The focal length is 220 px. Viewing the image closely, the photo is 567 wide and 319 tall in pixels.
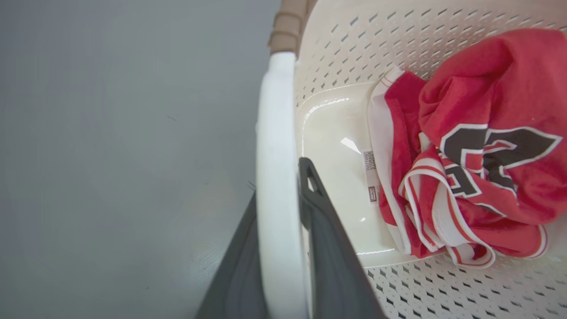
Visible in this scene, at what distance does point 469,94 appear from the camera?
0.12 meters

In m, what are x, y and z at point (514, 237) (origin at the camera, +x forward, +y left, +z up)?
(0.133, -0.152, -0.056)

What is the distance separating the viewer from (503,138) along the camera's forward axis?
0.12m

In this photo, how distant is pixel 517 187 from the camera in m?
0.12

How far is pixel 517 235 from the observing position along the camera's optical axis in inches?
5.20

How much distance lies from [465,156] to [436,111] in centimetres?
3.1

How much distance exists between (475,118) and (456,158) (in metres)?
0.03

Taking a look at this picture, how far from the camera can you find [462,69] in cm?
11.9

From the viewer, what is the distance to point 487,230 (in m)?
0.14

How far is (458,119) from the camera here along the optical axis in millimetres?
121

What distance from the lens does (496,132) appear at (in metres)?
0.12

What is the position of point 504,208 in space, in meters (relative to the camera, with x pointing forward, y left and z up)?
(0.120, -0.130, -0.033)

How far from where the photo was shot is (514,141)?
0.376 ft

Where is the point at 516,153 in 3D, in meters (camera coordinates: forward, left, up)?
(0.118, -0.135, 0.000)
